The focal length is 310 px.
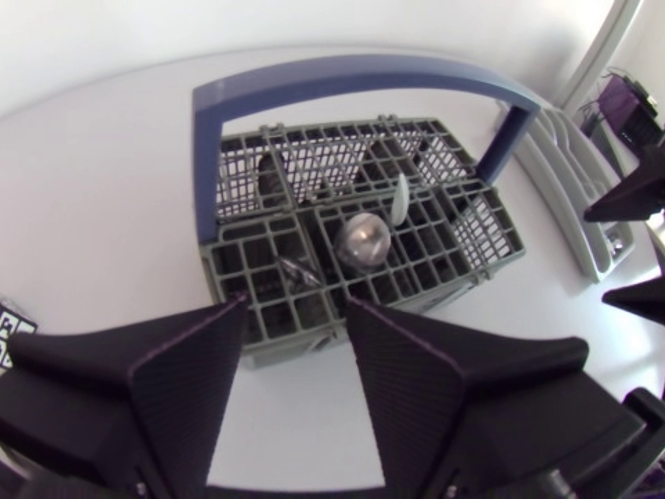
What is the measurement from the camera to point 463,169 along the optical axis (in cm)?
24.1

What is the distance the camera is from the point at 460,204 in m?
0.225

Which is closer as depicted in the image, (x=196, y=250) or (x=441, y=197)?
(x=441, y=197)

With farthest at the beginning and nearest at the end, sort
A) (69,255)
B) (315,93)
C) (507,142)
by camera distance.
1. (69,255)
2. (507,142)
3. (315,93)

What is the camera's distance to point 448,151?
9.82 inches

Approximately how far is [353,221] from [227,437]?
0.198 metres

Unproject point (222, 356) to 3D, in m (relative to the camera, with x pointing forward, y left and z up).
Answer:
(0.088, 0.033, -0.034)

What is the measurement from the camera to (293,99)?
10.2cm

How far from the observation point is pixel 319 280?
0.165 meters

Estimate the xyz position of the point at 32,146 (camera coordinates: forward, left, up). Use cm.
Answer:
(28.5, 44.0, 14.6)

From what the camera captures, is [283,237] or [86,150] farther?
[86,150]

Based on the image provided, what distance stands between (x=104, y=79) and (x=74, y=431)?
58.6 centimetres

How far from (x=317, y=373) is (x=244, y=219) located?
15.3 centimetres

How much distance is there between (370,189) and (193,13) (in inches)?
18.05

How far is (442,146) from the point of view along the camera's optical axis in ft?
0.845

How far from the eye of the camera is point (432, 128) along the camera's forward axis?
260 millimetres

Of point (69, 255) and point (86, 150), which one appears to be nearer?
point (69, 255)

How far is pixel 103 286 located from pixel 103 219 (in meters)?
0.079

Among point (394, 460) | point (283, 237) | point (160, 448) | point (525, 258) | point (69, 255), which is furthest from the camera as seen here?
point (525, 258)

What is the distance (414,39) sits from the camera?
1.963 feet

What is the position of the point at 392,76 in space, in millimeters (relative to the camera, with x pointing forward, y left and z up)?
(107, -25, 66)

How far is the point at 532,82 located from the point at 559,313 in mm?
1019

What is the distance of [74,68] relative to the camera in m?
0.332
